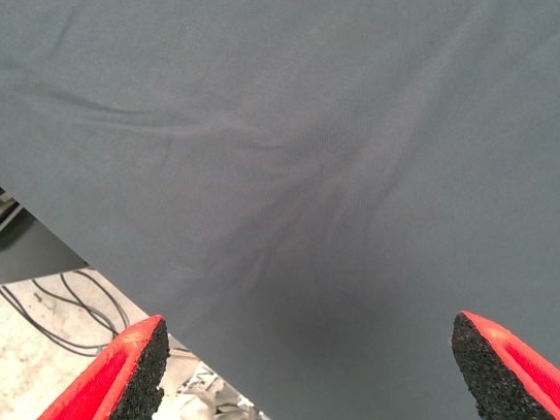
Input: what depth is the point at column 122, row 142 at
In cm, please. A rough figure will do.
Output: 22 centimetres, roughly.
Input: What distance separates the point at column 304, row 141 from the camera in cm? A rough figure will do.
Output: About 22 centimetres from the camera.
Input: So how far is the point at column 172, row 203 from the point at column 53, row 53 in cm? A rough figure will do.
Output: I get 10 centimetres.
Input: depth of the point at column 53, row 53
In cm, please. A rough figure will do.
Output: The point at column 53, row 53 sits about 20 centimetres away.
Input: How far is the point at column 550, row 261 from where the picture was taken in cm? A rough figure will do.
Output: 25 centimetres, roughly.
Input: Measure the point at column 216, row 6 to the point at column 304, row 141, straight line. In cm, please. A rough figure will do.
Output: I get 8 centimetres.
Input: What distance is the point at column 172, row 203 from the camera at in cm? A rough figure will do.
Output: It's roughly 23 centimetres from the lens.
